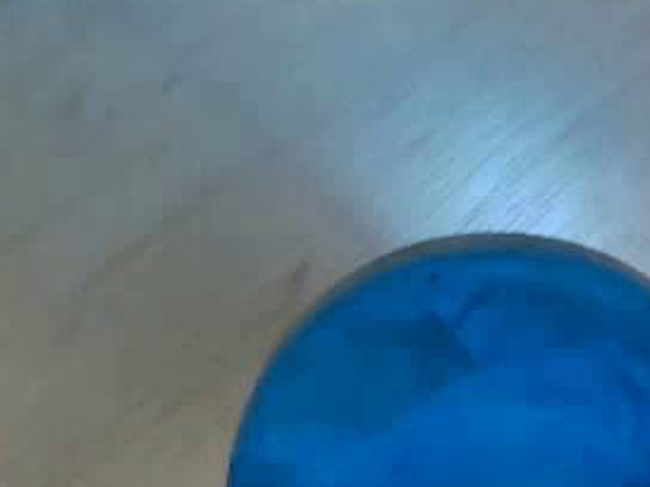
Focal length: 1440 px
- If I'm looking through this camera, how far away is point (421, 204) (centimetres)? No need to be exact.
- The estimated depth of point (421, 204) from the camera is 26cm.
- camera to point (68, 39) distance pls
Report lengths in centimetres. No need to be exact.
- The estimated depth of point (68, 39) from the camera is 25cm.
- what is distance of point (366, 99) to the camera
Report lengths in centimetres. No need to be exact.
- Point (366, 99) lies at roughly 26cm from the camera.
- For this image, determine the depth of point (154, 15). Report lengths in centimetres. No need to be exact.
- By my estimate, point (154, 15) is 25cm from the camera.
